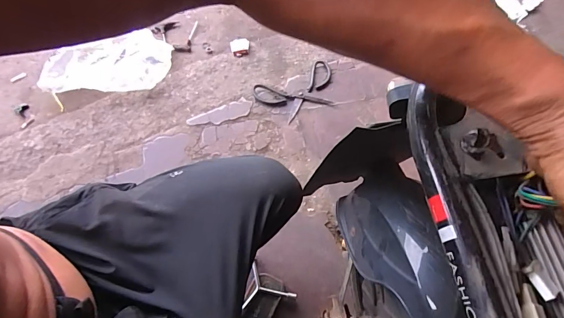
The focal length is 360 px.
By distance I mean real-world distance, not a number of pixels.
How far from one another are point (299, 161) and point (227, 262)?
43.4 cm

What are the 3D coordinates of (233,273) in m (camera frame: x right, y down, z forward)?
(-0.063, 0.148, 0.464)

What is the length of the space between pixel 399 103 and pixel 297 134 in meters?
0.616

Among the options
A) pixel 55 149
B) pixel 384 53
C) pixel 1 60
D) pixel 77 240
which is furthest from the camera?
pixel 1 60

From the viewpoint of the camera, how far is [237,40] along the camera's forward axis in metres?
1.073

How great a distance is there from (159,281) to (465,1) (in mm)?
447

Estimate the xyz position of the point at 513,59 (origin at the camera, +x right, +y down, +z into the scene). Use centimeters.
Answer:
(10.8, -4.7, 16.7)

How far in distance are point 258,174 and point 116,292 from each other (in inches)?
9.23

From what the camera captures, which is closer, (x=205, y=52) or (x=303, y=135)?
(x=303, y=135)

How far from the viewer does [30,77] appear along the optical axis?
1058 millimetres

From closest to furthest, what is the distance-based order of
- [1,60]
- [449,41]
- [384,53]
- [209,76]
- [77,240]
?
[449,41], [384,53], [77,240], [209,76], [1,60]

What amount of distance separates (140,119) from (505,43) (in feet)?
2.944

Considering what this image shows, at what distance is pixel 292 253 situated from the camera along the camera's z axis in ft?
2.521

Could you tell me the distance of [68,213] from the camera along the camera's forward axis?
0.463 metres

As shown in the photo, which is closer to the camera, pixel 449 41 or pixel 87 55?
pixel 449 41

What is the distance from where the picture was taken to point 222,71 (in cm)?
102.4

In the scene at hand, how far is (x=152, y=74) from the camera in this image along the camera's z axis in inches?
39.84

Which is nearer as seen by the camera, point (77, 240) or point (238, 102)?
point (77, 240)

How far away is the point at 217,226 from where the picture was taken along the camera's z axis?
18.66 inches

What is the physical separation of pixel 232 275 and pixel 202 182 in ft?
0.431

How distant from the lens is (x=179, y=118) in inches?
36.76

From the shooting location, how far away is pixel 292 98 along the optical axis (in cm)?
94.1

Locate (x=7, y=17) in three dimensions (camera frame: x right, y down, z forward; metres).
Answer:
(-0.123, -0.063, 0.160)
